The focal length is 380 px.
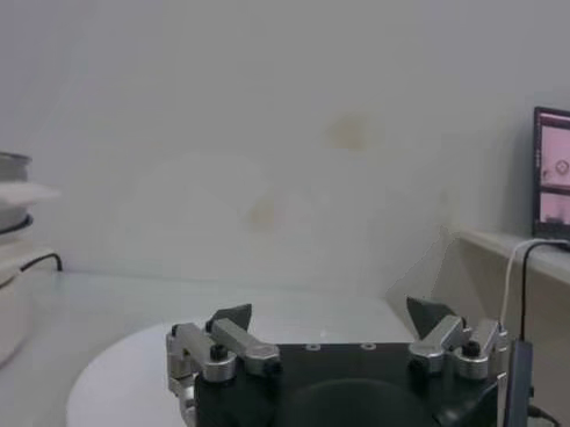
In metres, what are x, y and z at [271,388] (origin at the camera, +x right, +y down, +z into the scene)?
(-0.005, 0.064, 0.139)

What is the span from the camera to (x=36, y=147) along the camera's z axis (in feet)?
2.381

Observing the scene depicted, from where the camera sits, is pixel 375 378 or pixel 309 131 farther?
pixel 309 131

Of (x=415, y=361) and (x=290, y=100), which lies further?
(x=290, y=100)

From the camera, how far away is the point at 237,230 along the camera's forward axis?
74.4cm

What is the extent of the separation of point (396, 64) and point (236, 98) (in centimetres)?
30.7

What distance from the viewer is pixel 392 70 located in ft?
2.334

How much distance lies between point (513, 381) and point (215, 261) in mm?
529

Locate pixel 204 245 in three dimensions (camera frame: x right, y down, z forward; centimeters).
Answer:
(-15.2, 6.1, 74.6)

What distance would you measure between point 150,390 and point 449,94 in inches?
27.39

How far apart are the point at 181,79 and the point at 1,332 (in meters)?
0.483

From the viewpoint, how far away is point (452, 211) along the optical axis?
0.754 meters

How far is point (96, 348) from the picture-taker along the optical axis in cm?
48.2

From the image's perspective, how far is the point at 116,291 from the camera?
2.176 ft

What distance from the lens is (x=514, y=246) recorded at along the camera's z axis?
58.4cm

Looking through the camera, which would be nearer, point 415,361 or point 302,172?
point 415,361

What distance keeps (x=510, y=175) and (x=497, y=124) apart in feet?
0.354

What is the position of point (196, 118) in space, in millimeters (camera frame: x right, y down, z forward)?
(-160, -173, 718)

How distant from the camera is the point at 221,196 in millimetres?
735

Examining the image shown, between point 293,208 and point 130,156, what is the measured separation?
315mm

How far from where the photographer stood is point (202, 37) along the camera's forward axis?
0.697m
